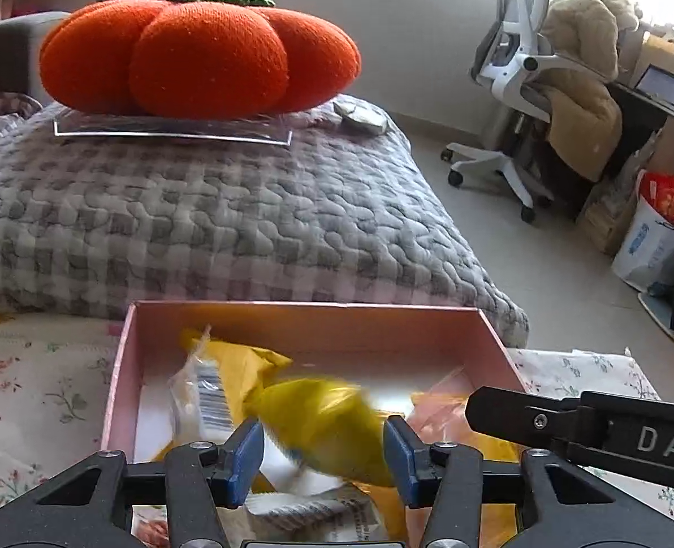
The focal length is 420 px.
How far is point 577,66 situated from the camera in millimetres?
1240

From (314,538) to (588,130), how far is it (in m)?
1.678

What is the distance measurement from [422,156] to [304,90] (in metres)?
1.559

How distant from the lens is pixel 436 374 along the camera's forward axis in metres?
0.302

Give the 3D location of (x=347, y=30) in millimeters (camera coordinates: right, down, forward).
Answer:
(57, -1176, 1795)

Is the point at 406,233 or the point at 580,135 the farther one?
the point at 580,135

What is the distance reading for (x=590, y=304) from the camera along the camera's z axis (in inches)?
46.93

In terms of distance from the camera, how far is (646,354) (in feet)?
3.436

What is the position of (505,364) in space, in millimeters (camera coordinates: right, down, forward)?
(117, 60, 270)

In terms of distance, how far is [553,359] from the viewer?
0.360 meters

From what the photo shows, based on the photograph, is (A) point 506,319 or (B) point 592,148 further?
(B) point 592,148

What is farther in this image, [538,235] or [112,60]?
[538,235]

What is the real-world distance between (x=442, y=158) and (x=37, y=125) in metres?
1.758

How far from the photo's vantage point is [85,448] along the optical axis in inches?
7.72

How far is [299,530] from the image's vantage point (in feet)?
0.483

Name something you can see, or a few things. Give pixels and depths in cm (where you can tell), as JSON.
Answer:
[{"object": "orange pumpkin pillow", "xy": [201, 54], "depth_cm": 29.9}, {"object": "pink box", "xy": [314, 325], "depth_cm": 27.9}, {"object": "blurred yellow packet", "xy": [325, 424]}, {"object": "grey quilted cushion", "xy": [155, 218], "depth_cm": 28.0}, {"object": "office chair", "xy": [523, 76], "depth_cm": 127.5}]

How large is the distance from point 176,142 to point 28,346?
233 mm

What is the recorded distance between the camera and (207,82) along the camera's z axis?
31.3cm
